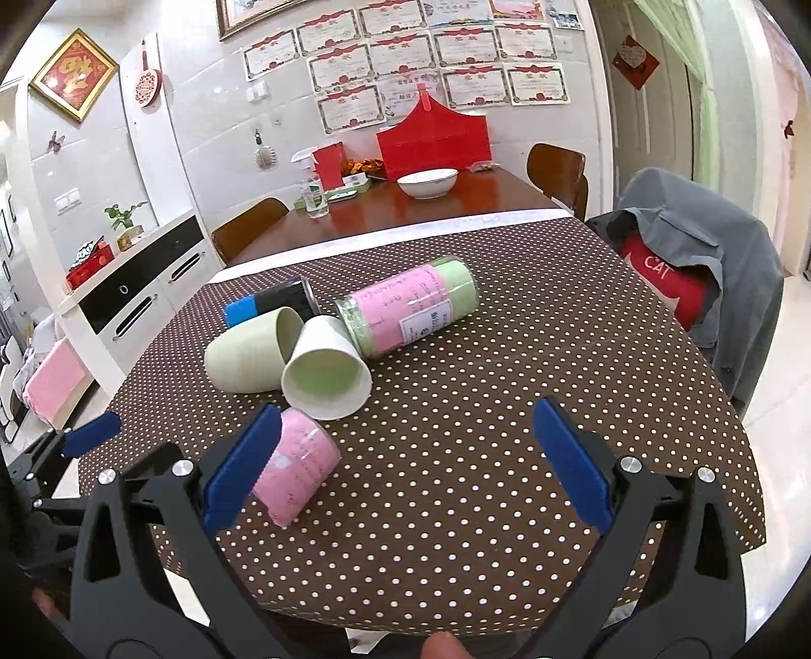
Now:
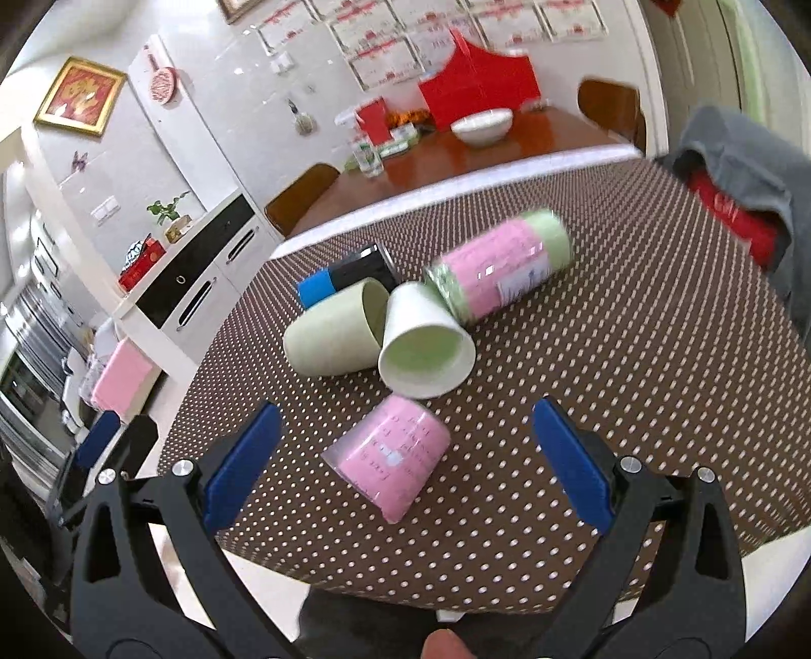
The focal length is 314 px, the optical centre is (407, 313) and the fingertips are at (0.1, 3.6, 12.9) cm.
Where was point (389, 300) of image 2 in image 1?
[302, 329]
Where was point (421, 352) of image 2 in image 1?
[322, 376]
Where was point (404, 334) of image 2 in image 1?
[305, 356]
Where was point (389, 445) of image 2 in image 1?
[279, 450]
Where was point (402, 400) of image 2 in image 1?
[297, 413]
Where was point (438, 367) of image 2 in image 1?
[337, 393]
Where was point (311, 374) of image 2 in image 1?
[227, 391]
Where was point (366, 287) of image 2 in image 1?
[281, 313]
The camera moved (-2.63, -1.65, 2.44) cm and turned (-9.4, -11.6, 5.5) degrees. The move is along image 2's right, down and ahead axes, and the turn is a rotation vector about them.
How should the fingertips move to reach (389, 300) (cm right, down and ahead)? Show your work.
Match in image 1: (302, 329)
Lens distortion: too large to triangulate
Estimated depth ≈ 29.2 cm
Right of the camera = (x - centre x) * depth / focal length = (389 - 407) * 29.2 / 314 = -1.7 cm
Down from the camera = (y - centre y) * depth / focal length = (300 - 313) * 29.2 / 314 = -1.2 cm
Offset = (right, down, depth) - fingertips = (-1.7, -1.2, 29.2) - (0.1, 3.6, 12.9) = (-1.8, -4.8, 16.3) cm
If I closed now, would that point be between the fingertips? no
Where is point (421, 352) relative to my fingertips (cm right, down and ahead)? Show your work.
Match in image 1: (322, 376)
Lens distortion: too large to triangulate
Estimated depth ≈ 25.4 cm
Right of the camera = (x - centre x) * depth / focal length = (421 - 407) * 25.4 / 314 = 1.1 cm
Down from the camera = (y - centre y) * depth / focal length = (352 - 313) * 25.4 / 314 = 3.2 cm
Offset = (right, down, depth) - fingertips = (1.1, 3.2, 25.4) - (0.1, 3.6, 12.9) = (1.0, -0.4, 12.5) cm
If I closed now, would that point be between the fingertips? no
